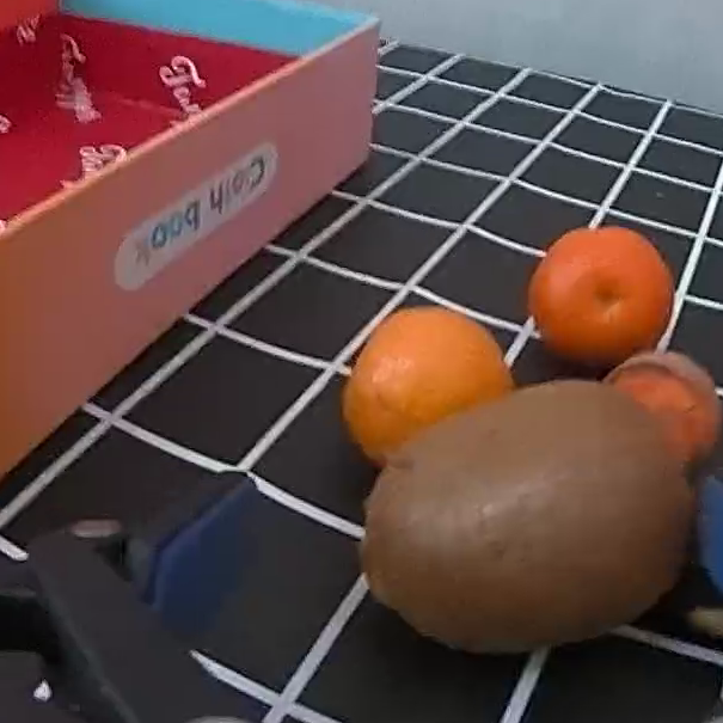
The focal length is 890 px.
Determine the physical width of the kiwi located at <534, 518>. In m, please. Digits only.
0.062

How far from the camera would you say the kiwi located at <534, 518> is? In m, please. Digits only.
0.148

